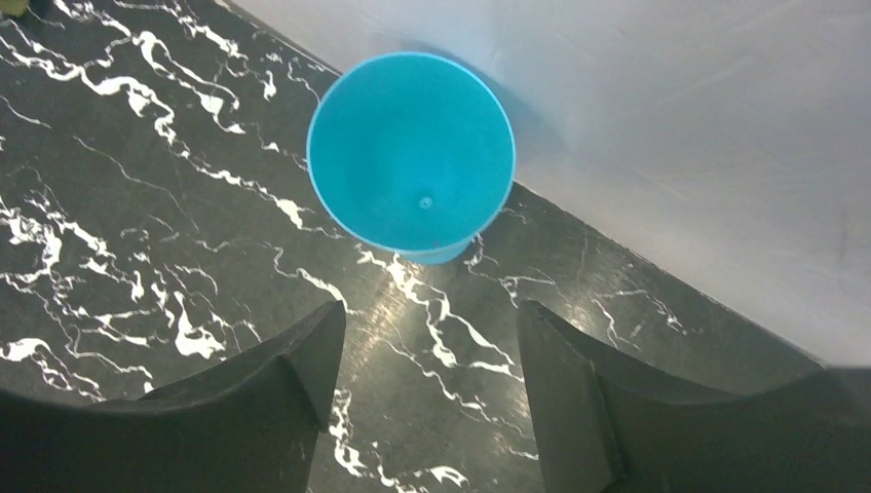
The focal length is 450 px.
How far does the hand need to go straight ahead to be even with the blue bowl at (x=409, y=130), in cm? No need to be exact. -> approximately 12 centimeters
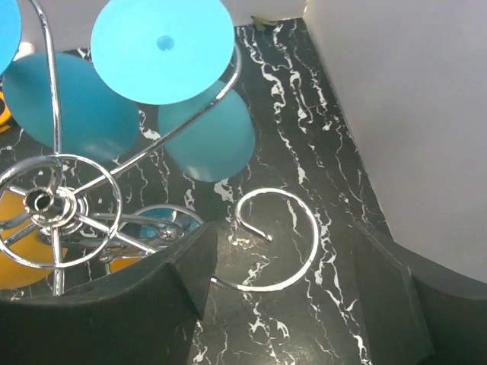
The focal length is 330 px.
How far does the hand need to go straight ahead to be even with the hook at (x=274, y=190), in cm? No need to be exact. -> approximately 24 centimeters
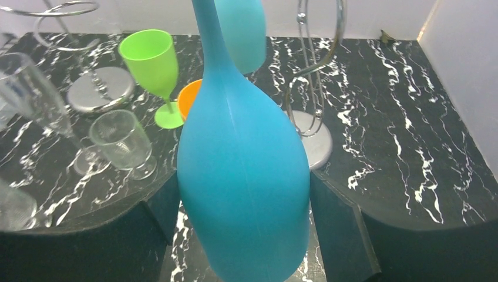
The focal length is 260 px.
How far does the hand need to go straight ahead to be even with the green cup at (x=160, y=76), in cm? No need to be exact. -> approximately 27 centimeters
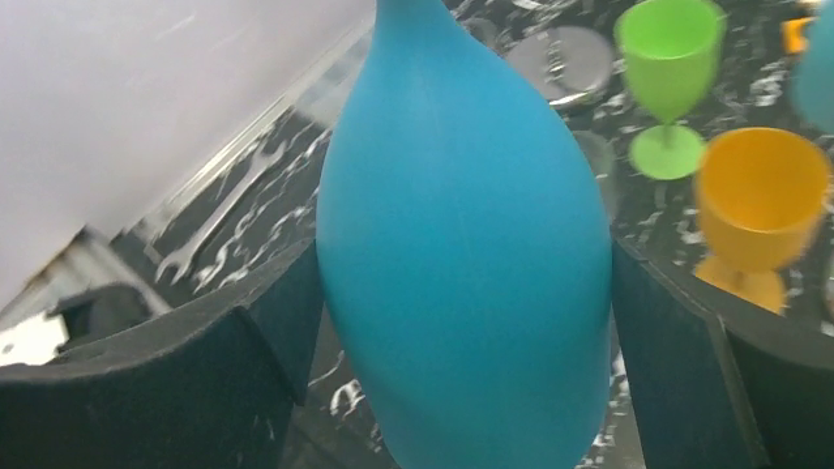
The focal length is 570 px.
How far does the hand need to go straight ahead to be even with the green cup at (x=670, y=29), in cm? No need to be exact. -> approximately 34 centimeters
